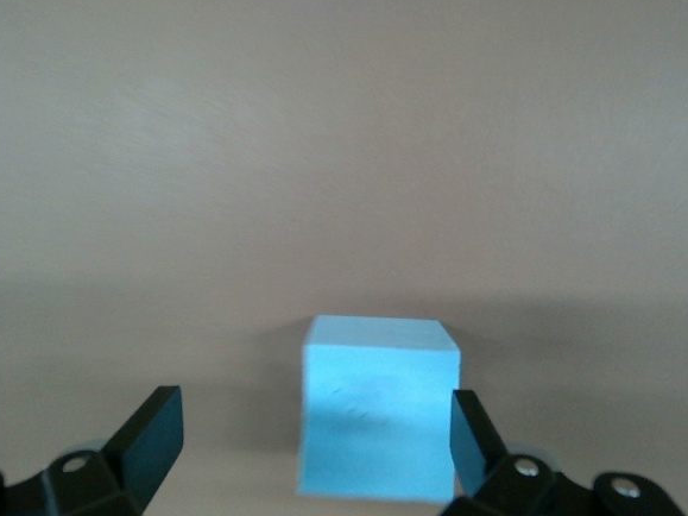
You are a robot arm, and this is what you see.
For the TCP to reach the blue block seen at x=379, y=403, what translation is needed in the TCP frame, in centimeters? The blue block seen at x=379, y=403 is 2.1 cm right, 0.4 cm down and 0.5 cm forward.
